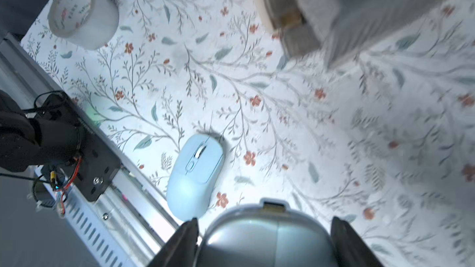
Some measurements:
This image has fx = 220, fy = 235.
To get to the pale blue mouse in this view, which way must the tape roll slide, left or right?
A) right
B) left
A)

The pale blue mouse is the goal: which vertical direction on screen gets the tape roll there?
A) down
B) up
A)

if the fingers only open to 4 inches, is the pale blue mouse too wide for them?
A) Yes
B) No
B)

